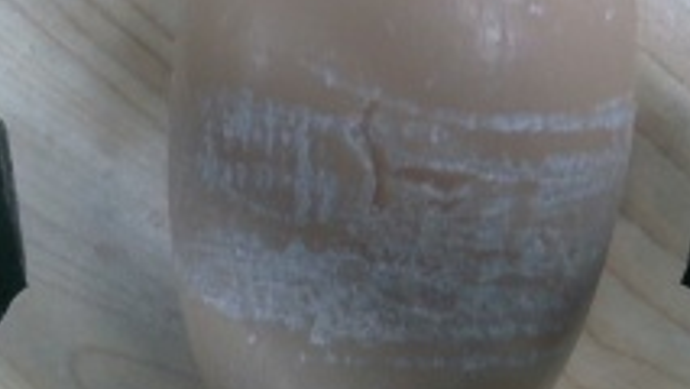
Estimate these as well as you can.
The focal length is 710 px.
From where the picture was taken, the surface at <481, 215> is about 7 cm away.
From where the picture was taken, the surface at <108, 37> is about 10 cm away.
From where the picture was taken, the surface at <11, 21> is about 10 cm away.
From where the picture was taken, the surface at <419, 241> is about 7 cm away.
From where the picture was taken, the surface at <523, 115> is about 7 cm away.
